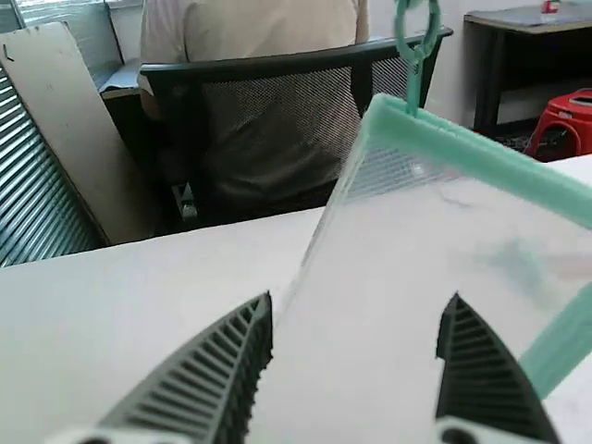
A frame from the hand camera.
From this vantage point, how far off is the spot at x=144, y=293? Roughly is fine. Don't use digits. forty-nine centimetres
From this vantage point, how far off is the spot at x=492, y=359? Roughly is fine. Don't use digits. ten centimetres
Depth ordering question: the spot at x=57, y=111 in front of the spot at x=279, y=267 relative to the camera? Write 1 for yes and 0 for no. 0
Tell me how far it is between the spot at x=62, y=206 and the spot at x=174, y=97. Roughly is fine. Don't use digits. sixty centimetres
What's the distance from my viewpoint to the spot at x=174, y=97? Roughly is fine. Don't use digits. seventy-seven centimetres
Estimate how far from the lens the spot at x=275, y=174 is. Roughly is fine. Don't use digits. ninety-one centimetres
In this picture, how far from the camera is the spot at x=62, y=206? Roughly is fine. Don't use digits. one hundred sixteen centimetres
